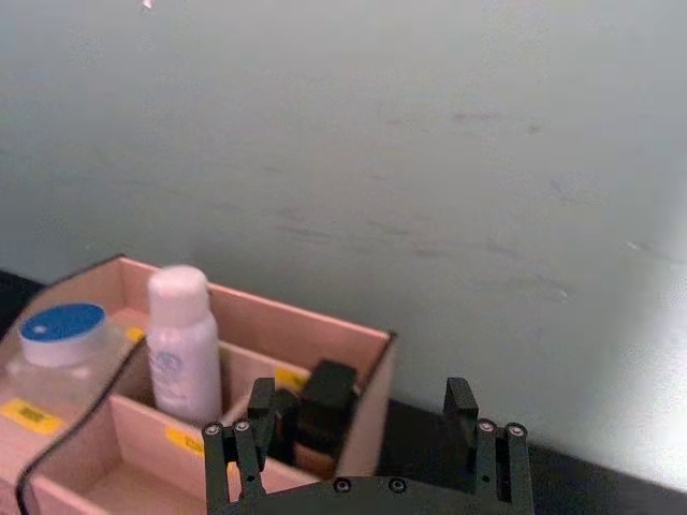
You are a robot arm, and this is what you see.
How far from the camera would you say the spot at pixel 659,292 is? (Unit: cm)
32.9
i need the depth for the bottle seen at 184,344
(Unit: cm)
26.0
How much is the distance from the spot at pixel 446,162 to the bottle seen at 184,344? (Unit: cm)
24.4
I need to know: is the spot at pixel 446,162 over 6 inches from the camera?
yes
